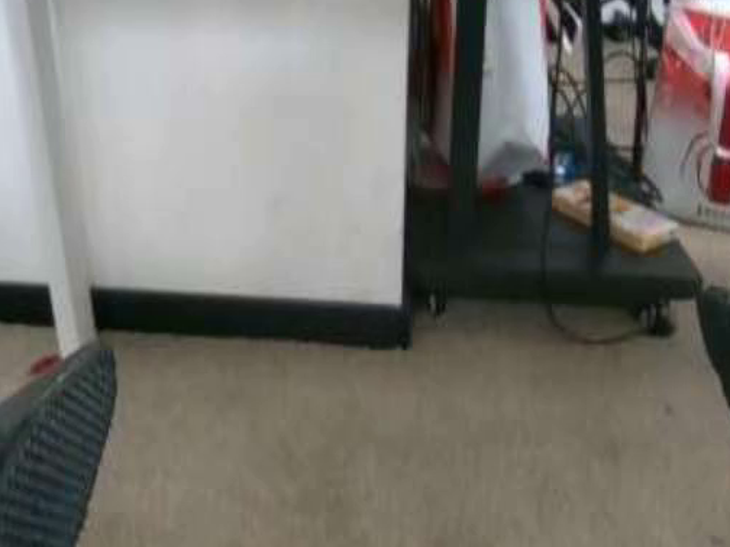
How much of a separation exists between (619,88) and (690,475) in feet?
4.95

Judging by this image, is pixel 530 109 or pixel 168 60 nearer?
pixel 168 60

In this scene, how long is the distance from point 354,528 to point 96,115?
0.52 meters

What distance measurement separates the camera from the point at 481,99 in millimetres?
1061

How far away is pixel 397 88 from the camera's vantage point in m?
0.87

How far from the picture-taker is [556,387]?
2.998 feet

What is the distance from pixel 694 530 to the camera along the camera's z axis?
72.2 cm

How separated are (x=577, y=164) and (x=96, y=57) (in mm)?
827

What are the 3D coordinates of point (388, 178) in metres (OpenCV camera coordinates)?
(0.031, -0.089, 0.903)

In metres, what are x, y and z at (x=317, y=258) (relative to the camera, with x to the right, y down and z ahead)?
(-0.062, -0.014, 0.944)

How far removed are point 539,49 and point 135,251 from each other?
63.7cm

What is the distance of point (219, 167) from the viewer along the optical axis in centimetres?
91.2

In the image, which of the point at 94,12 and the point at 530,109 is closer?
the point at 94,12

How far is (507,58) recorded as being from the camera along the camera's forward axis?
106.1cm

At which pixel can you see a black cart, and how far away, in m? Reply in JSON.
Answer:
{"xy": [548, 242], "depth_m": 1.060}

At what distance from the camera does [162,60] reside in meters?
0.87

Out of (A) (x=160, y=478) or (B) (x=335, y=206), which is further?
(B) (x=335, y=206)

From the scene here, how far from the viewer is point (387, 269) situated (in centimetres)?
94.2
